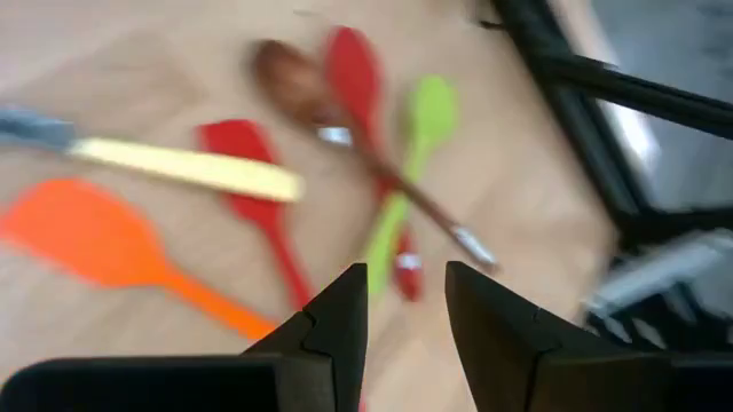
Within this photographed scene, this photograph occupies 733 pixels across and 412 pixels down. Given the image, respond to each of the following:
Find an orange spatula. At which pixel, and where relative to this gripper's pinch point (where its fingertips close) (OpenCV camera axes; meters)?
[109,246], offset (-0.140, -0.001, 0.073)

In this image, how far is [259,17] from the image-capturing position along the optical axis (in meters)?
0.241

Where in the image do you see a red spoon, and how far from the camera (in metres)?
[355, 76], 0.260 metres

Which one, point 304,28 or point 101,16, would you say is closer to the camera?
point 101,16

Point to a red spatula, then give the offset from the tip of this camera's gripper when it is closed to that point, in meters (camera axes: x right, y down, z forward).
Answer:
(242, 140), offset (-0.088, -0.062, 0.116)

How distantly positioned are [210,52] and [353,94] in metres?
0.093

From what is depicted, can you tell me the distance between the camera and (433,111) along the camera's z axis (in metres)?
0.298

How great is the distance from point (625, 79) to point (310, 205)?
0.313m

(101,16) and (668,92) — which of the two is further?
(668,92)

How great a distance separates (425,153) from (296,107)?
0.347 ft

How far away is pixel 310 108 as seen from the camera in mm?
241

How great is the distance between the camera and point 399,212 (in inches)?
10.08

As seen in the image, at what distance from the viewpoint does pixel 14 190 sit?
0.554 ft

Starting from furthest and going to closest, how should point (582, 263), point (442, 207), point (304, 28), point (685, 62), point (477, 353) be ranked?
point (685, 62) > point (582, 263) > point (442, 207) > point (304, 28) > point (477, 353)

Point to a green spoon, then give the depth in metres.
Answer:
[412,160], 0.281 metres

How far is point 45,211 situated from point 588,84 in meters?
0.421

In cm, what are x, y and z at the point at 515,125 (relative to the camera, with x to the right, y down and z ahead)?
(14.6, -8.4, 36.8)

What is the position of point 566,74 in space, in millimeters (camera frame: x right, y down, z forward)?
(192, -132, 359)

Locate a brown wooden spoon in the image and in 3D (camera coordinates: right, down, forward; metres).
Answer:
(309, 92), at (-0.039, -0.077, 0.242)

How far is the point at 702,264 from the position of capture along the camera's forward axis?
372mm

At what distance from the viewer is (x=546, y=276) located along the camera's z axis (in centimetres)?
36.6

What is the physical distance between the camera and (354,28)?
279mm
